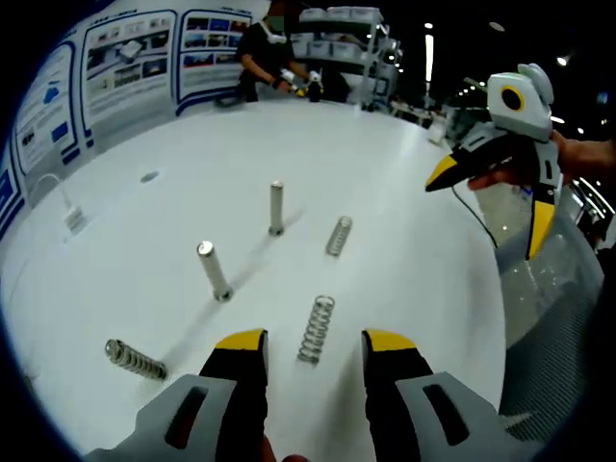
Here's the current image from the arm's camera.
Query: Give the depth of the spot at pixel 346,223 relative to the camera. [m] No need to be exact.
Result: 0.22
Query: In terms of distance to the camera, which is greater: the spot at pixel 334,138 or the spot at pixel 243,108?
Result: spot at pixel 243,108
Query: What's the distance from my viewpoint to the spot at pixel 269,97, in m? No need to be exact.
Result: 1.16
